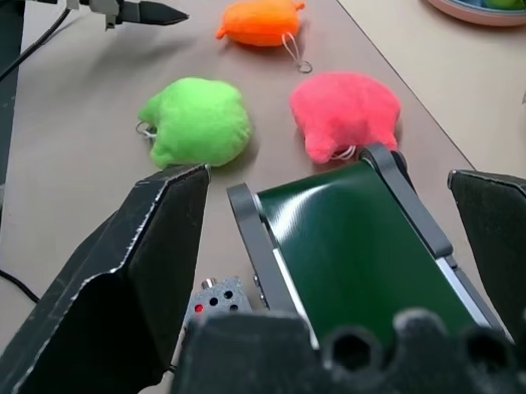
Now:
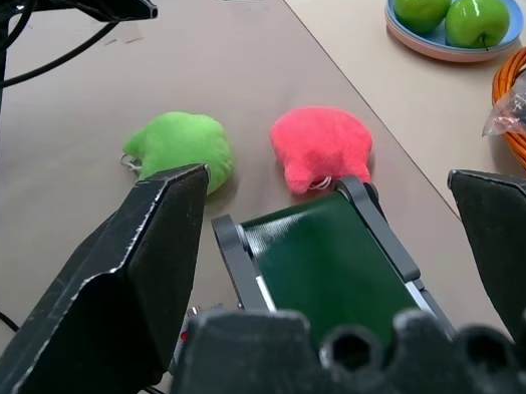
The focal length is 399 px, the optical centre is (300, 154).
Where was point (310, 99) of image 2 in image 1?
[334, 66]
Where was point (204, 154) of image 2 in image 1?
[220, 121]
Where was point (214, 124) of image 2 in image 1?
[231, 91]
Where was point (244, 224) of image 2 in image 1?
[261, 193]
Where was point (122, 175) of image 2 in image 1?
[138, 143]
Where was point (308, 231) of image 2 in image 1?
[330, 202]
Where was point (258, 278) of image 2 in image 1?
[275, 250]
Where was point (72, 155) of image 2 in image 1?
[87, 123]
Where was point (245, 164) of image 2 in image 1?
[264, 133]
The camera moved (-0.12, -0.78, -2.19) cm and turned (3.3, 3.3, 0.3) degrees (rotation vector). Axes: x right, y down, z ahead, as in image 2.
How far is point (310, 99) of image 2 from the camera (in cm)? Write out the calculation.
Same point in image 1: (334, 66)
Lens distortion: small
Corrected for the turn = (334, 66) rotated by (-3.3, -3.3, -0.3) degrees = (310, 90)
Shift in y = 90 - 99 = -9 px, too small to triangulate
Depth by eye ≈ 46.8 cm
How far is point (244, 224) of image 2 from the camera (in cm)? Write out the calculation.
Same point in image 1: (261, 193)
Lens distortion: small
Corrected for the turn = (261, 193) rotated by (-3.3, -3.3, -0.3) degrees = (238, 217)
Shift in y = 217 - 224 = -7 px, too small to triangulate
Depth by eye ≈ 27.7 cm
